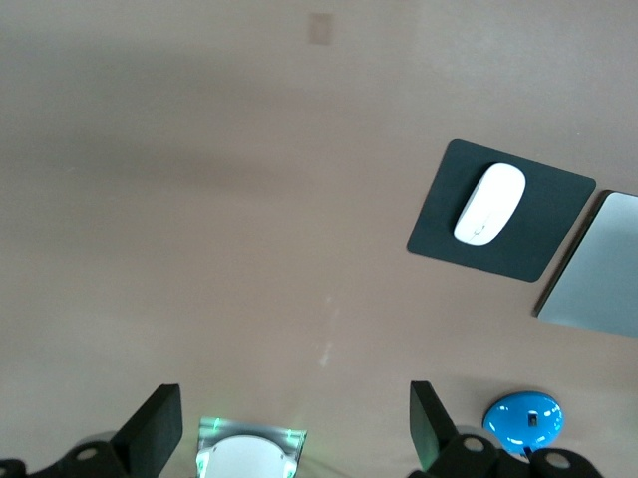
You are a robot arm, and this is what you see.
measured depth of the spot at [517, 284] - 56cm.
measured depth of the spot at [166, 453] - 13cm.
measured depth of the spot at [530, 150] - 47cm.
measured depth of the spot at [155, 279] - 55cm.
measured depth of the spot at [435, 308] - 58cm.
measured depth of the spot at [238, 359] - 63cm.
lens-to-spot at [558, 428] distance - 68cm.
